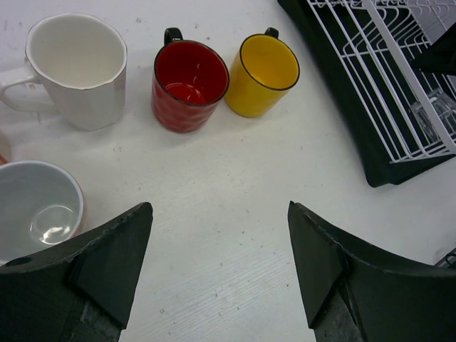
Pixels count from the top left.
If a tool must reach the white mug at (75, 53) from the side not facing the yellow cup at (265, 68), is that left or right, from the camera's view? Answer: left
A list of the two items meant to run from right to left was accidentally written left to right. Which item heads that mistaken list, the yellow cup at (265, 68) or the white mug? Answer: the white mug
